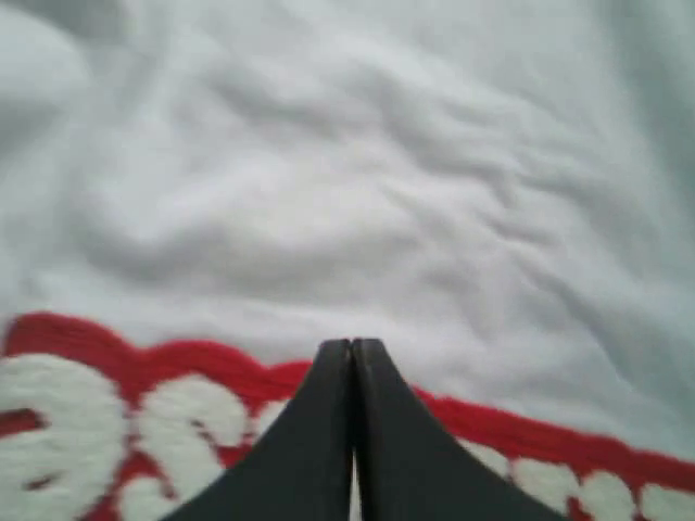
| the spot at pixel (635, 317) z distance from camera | 7.7 inches. |
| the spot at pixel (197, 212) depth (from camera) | 6.5 inches. |
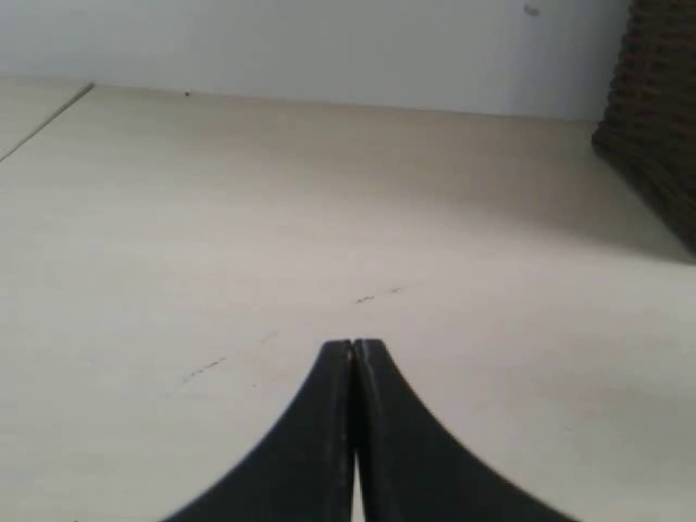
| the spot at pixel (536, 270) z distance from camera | 16.5 inches. |
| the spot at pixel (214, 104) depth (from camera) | 25.3 inches. |
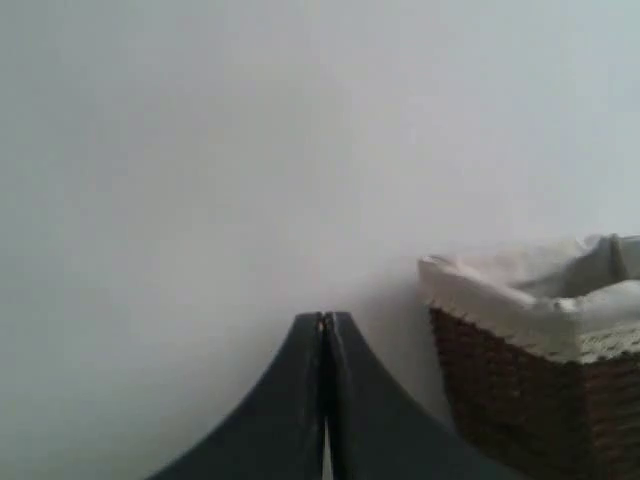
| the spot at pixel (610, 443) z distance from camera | 15.9 inches. |
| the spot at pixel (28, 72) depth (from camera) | 18.7 inches. |
